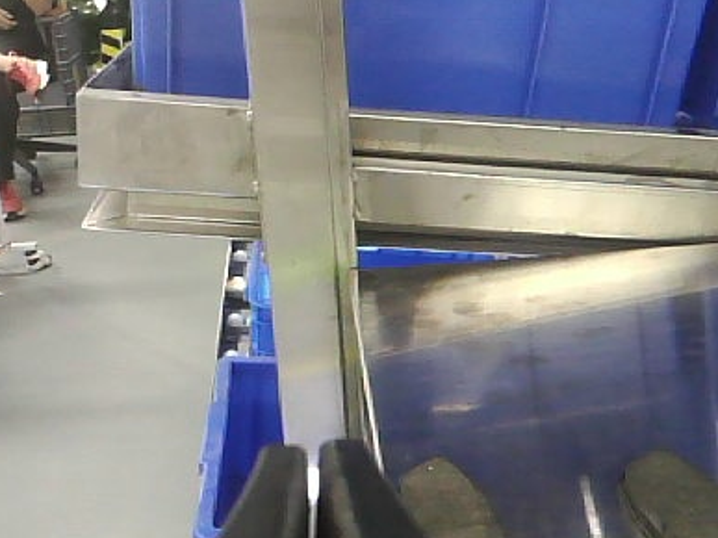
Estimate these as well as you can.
Distance of the steel post seen at column 292, row 149 from camera < 80 cm? Answer yes or no.
Yes.
What distance is the rack seen at column 577, row 167 from the camera at? (in cm) Just the number.
67.6
Distance from camera: which is greater, pixel column 0, row 338 or pixel column 702, row 136?
pixel column 0, row 338
Length of the straight line joining the steel post seen at column 292, row 149 and the rack seen at column 577, row 167? (in cm) Just the number.
21.3
How far is pixel column 0, row 338 away from pixel column 485, row 154? (in cm) Just the number.
188.9
Say the depth of pixel column 652, row 43. (in cm) Just the number.
71.1
